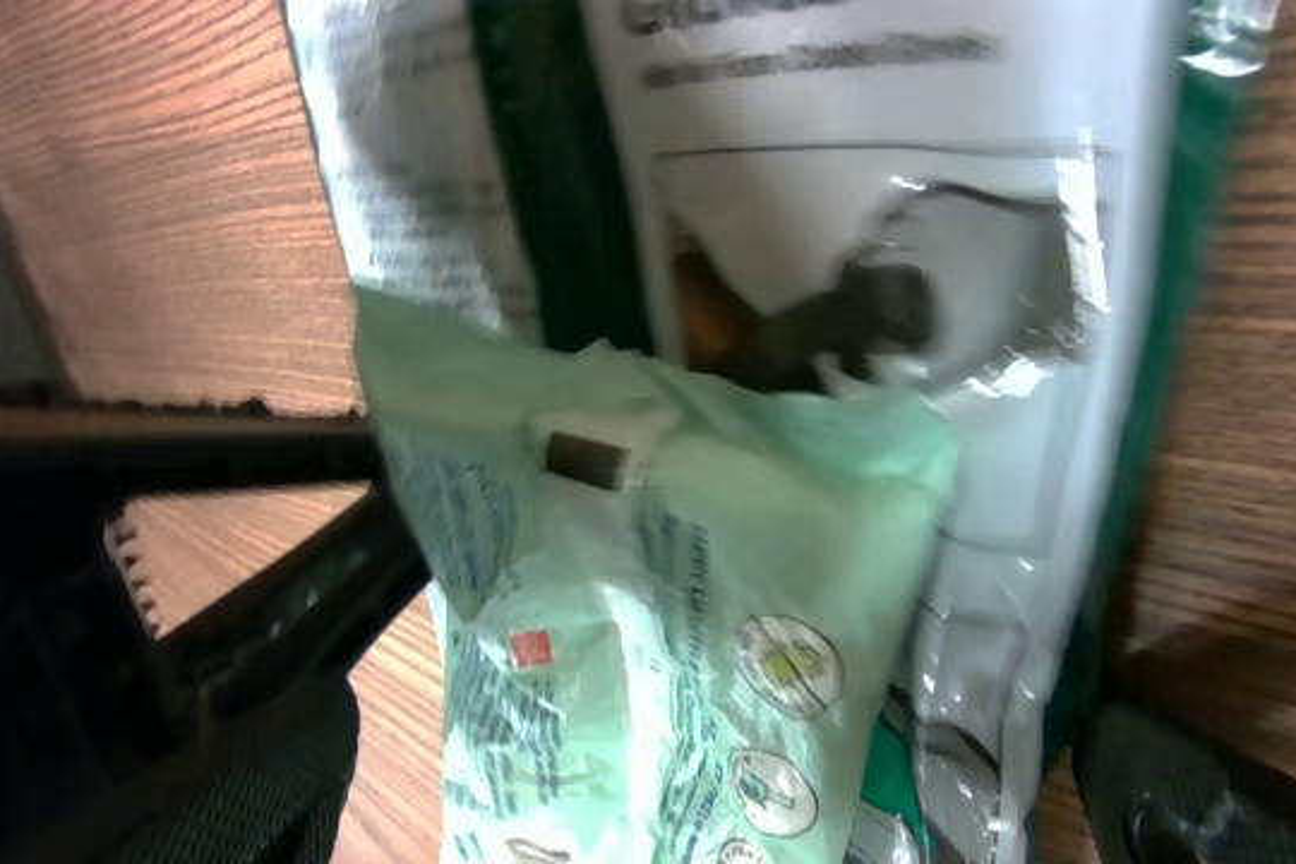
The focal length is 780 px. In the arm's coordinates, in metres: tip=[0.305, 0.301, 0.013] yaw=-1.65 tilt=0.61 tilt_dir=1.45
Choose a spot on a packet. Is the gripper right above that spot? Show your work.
Packet: pixel (670, 524)
Going straight down, the gripper lands at: (737, 696)
Error right in the image: about -0.010 m
Error up in the image: about 0.022 m
Image right, in the arm's axes = (cos(yaw), sin(yaw)) = (cos(-1.65), sin(-1.65)) = (-0.079, -0.997)
Image up, in the arm's axes = (-sin(yaw), cos(yaw)) = (0.997, -0.079)
Move = error right * image right + error up * image up = -0.010 * (-0.079, -0.997) + 0.022 * (0.997, -0.079) = (0.023, 0.008) m
Goal = tip + move = (0.305, 0.301) + (0.023, 0.008) = (0.328, 0.309) m
Distance to move = sqrt(0.023^2 + 0.008^2) = 0.024 m
Lined up (within 0.02 m)? 0.024 >= 0.02, so no
